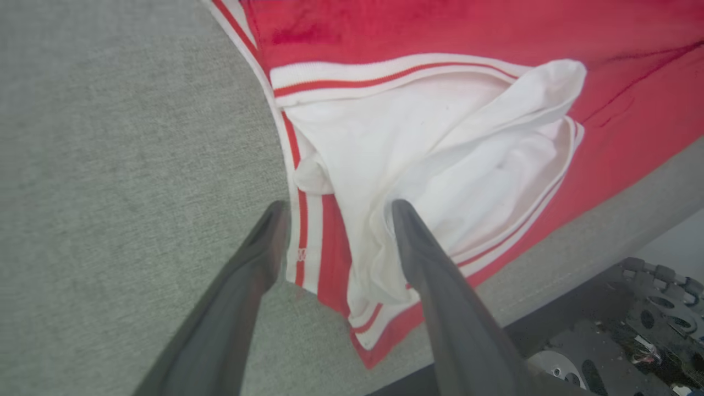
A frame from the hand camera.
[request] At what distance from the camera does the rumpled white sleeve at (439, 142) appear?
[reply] 13.1 cm.
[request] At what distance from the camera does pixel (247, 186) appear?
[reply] 13.1 cm.
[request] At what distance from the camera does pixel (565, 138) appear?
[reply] 15.1 cm.
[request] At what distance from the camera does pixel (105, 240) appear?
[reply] 11.8 cm.
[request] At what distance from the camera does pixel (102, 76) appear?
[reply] 13.0 cm.
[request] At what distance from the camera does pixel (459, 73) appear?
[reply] 14.8 cm.
